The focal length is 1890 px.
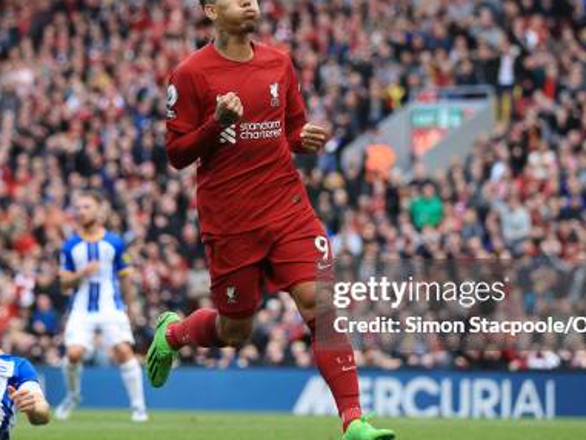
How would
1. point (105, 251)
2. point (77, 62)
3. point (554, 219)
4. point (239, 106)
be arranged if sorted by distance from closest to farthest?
point (239, 106)
point (105, 251)
point (554, 219)
point (77, 62)

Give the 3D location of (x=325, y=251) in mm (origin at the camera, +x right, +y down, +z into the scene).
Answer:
(188, 184, 11015)

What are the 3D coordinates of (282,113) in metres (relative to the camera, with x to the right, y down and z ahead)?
(-0.06, -0.62, 10.87)

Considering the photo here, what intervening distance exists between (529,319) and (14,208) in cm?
1259

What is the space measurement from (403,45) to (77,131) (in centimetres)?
602

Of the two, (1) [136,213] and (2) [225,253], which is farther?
(1) [136,213]

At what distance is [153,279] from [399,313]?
9.22 metres

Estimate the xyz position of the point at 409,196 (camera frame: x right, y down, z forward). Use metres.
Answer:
(1.71, -0.35, 27.69)

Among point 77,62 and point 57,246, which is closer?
point 57,246

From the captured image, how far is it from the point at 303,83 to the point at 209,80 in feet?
70.1

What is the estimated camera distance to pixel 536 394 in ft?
76.5

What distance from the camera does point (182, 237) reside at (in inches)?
1148

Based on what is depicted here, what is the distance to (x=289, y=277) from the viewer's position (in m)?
10.8

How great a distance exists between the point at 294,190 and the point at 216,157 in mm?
510

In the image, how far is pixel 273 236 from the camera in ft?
35.3

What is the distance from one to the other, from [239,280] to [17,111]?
25.7m

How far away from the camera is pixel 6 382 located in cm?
1190

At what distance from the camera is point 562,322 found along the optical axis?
71.6 ft

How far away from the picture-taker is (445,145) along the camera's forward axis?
31.3 meters

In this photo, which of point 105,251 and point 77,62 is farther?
point 77,62

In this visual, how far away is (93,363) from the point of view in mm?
27552

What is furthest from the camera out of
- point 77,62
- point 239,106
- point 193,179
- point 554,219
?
point 77,62

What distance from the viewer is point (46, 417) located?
37.8ft
